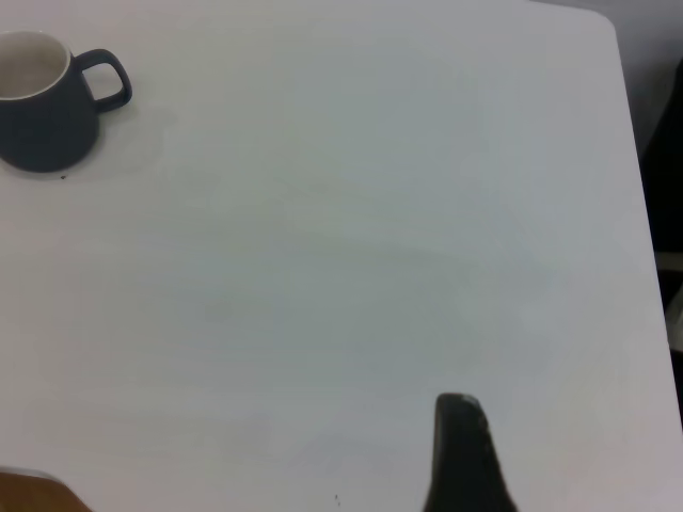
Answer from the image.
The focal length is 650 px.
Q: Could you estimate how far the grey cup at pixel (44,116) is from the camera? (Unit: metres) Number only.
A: 0.499
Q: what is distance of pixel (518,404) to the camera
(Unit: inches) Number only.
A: 19.3
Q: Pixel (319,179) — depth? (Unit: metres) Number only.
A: 0.577
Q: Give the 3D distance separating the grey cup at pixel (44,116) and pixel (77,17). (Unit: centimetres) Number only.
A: 20.4
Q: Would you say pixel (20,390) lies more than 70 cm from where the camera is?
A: No.
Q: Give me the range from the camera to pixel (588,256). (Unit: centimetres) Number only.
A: 56.0
